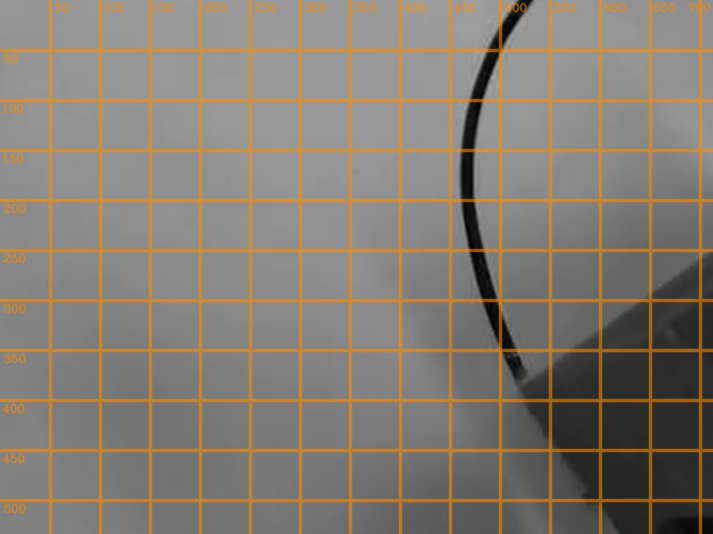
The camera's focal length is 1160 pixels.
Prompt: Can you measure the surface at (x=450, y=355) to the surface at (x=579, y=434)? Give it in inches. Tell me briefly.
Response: About 0.9 inches, straight-line.

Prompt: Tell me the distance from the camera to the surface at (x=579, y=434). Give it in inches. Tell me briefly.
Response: That's 6.4 inches.

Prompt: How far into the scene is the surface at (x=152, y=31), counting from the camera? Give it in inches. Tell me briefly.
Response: It's about 7.2 inches away.

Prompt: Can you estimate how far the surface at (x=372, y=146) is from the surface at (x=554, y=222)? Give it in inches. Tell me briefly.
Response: My estimate is 1.2 inches.

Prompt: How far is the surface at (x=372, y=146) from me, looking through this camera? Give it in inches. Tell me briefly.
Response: Around 7.2 inches.

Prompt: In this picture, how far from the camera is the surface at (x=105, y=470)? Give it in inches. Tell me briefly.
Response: 6.4 inches.

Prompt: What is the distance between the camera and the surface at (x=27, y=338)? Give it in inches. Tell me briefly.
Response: 6.5 inches.

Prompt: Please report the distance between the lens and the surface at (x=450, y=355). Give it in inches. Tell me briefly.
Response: 6.9 inches or so.

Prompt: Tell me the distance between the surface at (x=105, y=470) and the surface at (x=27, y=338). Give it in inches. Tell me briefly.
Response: Around 0.9 inches.

